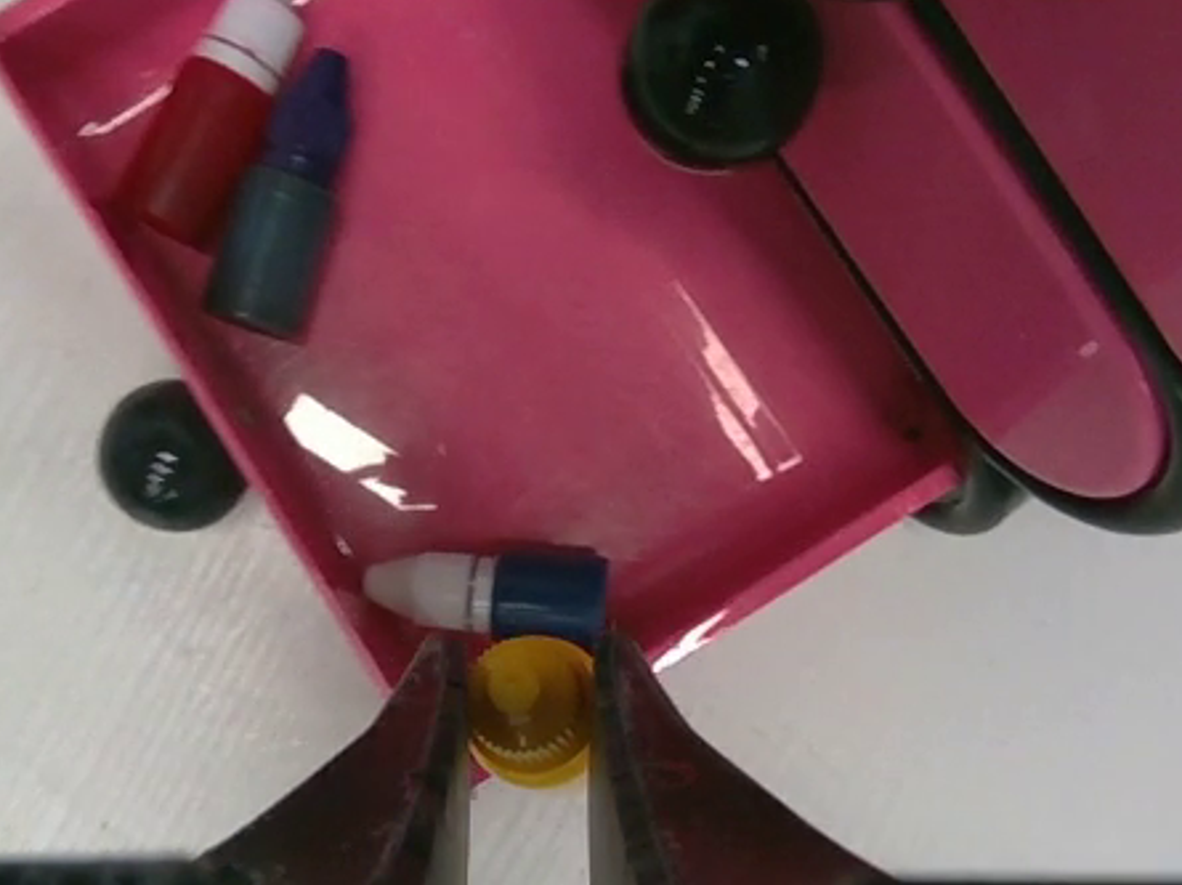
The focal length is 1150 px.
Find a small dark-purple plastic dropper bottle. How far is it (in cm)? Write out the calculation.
Pixel: (280, 219)
Edges: (250, 327), (335, 50)
Span in the image = sqrt((335 - 250)^2 + (327 - 50)^2) = 290 px
Actual span ≈ 6.0 cm
Distance from the camera = focal length * actual span / span in the image = 1150 * 6.0 / 290 = 23.8 cm
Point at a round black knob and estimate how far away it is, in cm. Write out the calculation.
Pixel: (726, 46)
Edges: (625, 65), (822, 65)
Span in the image = 822 - 625 = 197 px
Actual span ≈ 2.9 cm
Distance from the camera = focal length * actual span / span in the image = 1150 * 2.9 / 197 = 16.9 cm
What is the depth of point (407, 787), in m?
0.09
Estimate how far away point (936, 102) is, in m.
0.15
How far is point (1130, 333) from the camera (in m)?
0.15
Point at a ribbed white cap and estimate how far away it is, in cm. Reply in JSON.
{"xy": [256, 27], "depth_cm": 22.9}
